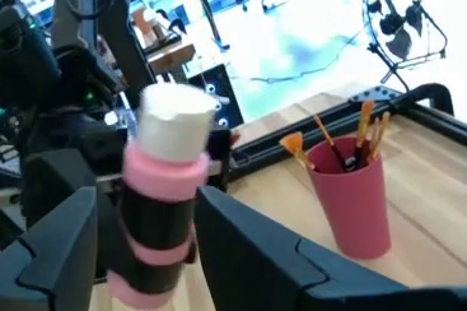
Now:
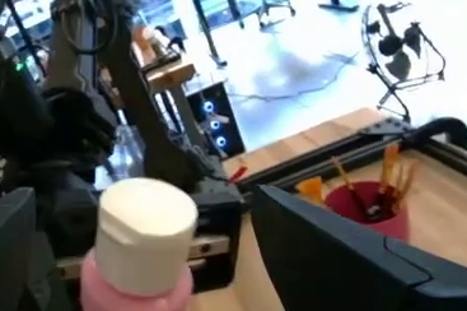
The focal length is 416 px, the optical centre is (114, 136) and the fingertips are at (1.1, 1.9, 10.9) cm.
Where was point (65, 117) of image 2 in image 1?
[72, 73]
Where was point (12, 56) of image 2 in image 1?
[26, 17]
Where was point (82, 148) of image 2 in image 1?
[87, 102]
